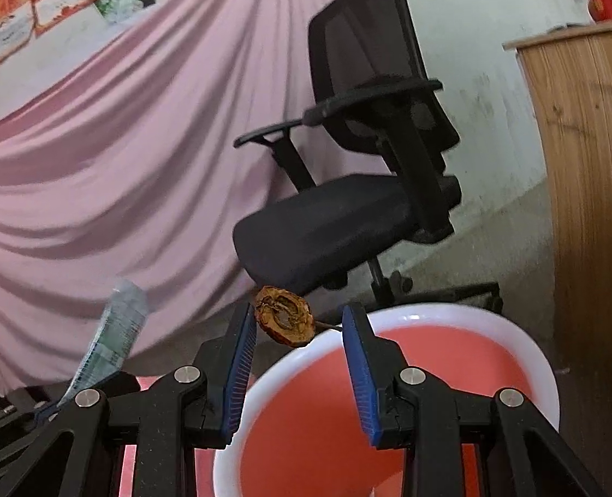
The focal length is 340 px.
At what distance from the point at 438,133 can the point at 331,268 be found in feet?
1.082

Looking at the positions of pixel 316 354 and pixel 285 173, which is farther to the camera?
pixel 285 173

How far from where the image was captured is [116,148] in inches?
35.14

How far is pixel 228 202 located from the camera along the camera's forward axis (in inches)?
39.83

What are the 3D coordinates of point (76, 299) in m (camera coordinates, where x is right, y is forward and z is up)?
(-0.756, 0.917, -0.184)

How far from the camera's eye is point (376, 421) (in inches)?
2.77

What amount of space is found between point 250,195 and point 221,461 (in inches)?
33.55

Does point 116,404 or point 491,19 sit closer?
point 116,404

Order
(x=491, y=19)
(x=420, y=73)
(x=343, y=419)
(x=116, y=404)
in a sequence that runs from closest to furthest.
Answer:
1. (x=116, y=404)
2. (x=343, y=419)
3. (x=420, y=73)
4. (x=491, y=19)

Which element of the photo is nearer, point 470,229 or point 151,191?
point 151,191

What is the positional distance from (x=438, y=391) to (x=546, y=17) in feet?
7.403

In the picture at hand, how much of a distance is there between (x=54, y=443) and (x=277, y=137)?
927 mm

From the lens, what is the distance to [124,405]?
70mm

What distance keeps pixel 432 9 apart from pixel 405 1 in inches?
34.36

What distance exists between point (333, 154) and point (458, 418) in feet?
3.386

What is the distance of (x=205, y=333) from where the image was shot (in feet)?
3.840

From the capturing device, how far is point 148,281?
3.203 feet

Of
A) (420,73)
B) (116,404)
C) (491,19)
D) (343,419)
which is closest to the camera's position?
(116,404)

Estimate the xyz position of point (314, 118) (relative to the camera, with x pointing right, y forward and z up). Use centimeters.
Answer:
(1.1, 39.2, 16.0)

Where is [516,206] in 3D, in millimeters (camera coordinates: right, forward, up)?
(1001, 1356, 182)

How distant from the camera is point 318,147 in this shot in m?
1.009

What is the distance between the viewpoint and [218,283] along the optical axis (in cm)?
102.6

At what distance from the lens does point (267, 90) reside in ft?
3.126
